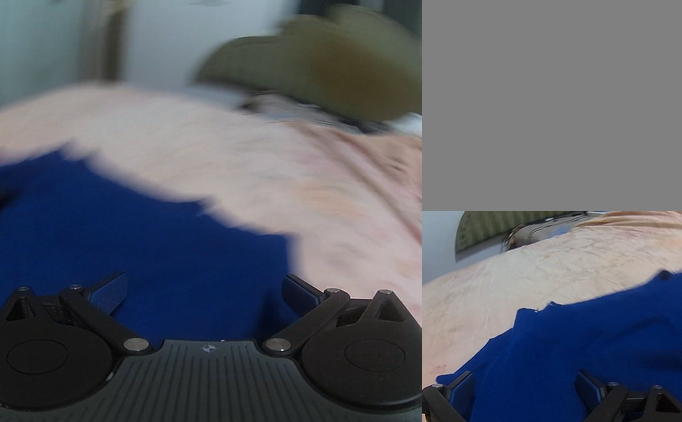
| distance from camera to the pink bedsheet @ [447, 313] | 34cm. |
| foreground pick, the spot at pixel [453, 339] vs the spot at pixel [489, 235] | The spot at pixel [453, 339]. |
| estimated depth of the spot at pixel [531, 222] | 134cm. |
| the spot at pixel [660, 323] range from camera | 18cm. |
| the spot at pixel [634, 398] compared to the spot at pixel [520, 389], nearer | The spot at pixel [634, 398]. |
